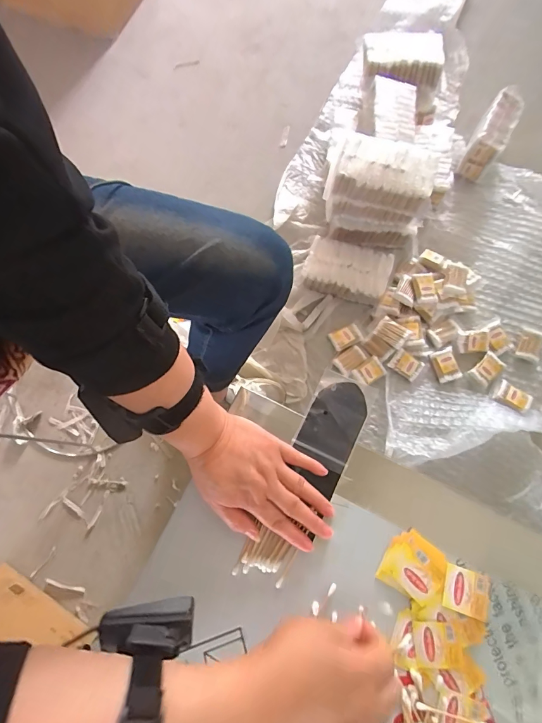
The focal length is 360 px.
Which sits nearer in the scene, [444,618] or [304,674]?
[304,674]

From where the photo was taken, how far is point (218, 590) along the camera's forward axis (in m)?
0.363

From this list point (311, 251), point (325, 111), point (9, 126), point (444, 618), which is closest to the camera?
point (9, 126)

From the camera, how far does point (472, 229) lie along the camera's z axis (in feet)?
3.168

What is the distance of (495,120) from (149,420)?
46.84 inches

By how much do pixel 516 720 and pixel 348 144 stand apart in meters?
0.944

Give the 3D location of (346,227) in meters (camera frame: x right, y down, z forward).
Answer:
(0.193, -0.345, 0.939)

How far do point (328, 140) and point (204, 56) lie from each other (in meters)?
0.505

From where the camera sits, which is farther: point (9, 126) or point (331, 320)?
point (331, 320)

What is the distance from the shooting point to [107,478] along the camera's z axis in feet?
2.712

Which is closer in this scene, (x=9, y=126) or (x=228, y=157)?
(x=9, y=126)

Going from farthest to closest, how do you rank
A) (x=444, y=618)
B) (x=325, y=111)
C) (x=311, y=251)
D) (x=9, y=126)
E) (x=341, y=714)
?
(x=325, y=111) > (x=311, y=251) > (x=444, y=618) > (x=341, y=714) > (x=9, y=126)

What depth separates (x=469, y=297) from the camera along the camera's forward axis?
904 millimetres

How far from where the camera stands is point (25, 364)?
18.53 inches

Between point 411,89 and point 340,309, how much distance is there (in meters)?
0.606

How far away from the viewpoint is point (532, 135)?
3.702 ft

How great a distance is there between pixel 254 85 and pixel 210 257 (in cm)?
100.4

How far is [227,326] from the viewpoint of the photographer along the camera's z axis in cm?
50.0

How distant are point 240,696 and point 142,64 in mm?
1578

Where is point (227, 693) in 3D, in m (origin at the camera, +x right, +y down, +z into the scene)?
(-0.030, 0.230, 0.253)

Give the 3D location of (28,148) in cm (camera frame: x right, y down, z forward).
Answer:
(-10.0, -8.8, 15.1)

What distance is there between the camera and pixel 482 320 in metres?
0.911

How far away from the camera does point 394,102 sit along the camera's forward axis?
3.128 feet
